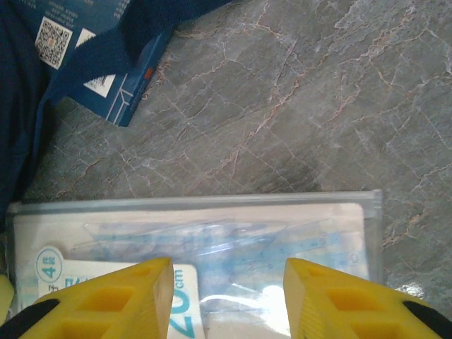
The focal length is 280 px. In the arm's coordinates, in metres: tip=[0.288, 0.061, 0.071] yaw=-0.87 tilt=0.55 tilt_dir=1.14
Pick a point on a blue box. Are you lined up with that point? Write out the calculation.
Blue box: at (64, 32)
Going straight down, the gripper lands at: (256, 237)
Offset right in the image: about -0.113 m
Offset up in the image: about 0.119 m
Image right, in the arm's axes = (cos(yaw), sin(yaw)) = (cos(-0.87), sin(-0.87)) = (0.645, -0.764)
Image up, in the arm's axes = (-sin(yaw), cos(yaw)) = (0.764, 0.645)
Move = offset right * image right + offset up * image up = -0.113 * (0.645, -0.764) + 0.119 * (0.764, 0.645) = (0.018, 0.163) m
Target = tip + move = (0.288, 0.061) + (0.018, 0.163) = (0.306, 0.224) m
Distance to move = sqrt(0.018^2 + 0.163^2) = 0.164 m
Lined up (within 0.02 m)? 0.164 >= 0.02, so no
